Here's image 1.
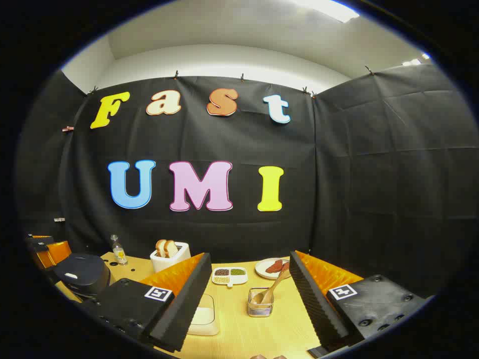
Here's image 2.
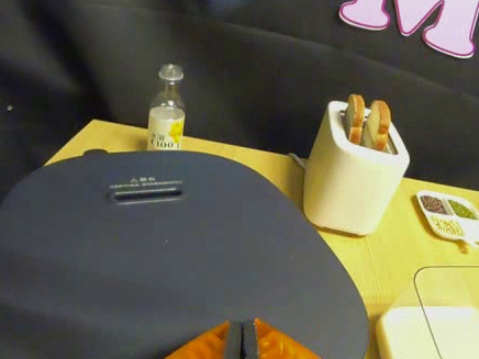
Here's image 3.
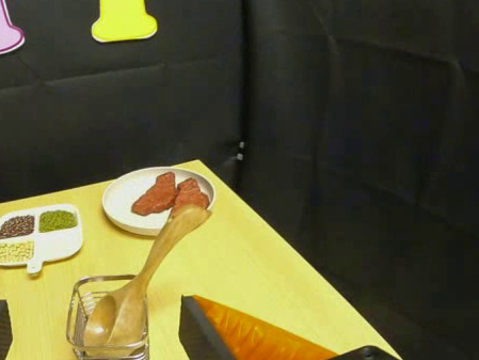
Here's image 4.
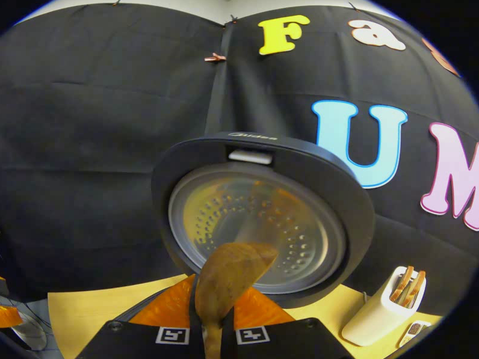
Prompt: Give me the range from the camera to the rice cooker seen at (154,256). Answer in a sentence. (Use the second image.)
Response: Along the camera's viewing axis, the rice cooker seen at (154,256) is 18.4 cm out.

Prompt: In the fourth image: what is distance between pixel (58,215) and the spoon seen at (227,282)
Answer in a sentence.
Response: The Euclidean distance from pixel (58,215) to the spoon seen at (227,282) measures 92.3 cm.

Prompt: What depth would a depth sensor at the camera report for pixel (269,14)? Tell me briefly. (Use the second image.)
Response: Pixel (269,14) appears at a camera distance of 59.6 cm.

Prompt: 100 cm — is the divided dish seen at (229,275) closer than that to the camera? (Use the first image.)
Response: Yes.

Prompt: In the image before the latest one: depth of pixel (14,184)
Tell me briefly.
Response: From the lens, pixel (14,184) is about 65.5 cm away.

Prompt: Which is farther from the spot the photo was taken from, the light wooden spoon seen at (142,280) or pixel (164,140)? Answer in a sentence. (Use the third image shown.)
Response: Measured from the camera, the farther of the light wooden spoon seen at (142,280) and pixel (164,140) is pixel (164,140).

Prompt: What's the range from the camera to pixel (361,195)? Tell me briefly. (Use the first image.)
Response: Measured from the camera, pixel (361,195) is 74.8 cm away.

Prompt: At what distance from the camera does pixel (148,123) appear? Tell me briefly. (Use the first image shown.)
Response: The camera is separated from pixel (148,123) by 84.4 cm.

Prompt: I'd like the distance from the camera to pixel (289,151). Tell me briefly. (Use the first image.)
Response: In camera coordinates, pixel (289,151) has a depth of 107.1 cm.

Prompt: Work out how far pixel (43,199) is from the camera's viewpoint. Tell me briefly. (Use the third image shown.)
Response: Measured from the camera, pixel (43,199) is 58.9 cm away.

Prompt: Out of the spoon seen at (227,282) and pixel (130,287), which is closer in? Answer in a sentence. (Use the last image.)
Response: Of the spoon seen at (227,282) and pixel (130,287), the one in front from the camera's view is the spoon seen at (227,282).

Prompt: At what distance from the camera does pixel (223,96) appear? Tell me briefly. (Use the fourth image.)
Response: Pixel (223,96) is at a depth of 89.0 cm.

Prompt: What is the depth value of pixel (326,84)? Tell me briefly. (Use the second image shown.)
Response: From the lens, pixel (326,84) is about 67.2 cm away.

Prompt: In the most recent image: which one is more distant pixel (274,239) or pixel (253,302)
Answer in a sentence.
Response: Of pixel (274,239) and pixel (253,302), the camera is farther from pixel (274,239).

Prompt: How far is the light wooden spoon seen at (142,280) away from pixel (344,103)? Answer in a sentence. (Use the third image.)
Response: Taking depth into account, the light wooden spoon seen at (142,280) and pixel (344,103) are 71.1 cm apart.

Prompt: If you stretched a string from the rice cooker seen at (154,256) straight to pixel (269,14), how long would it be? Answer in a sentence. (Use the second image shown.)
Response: The distance separating the rice cooker seen at (154,256) and pixel (269,14) is roughly 58.4 cm.

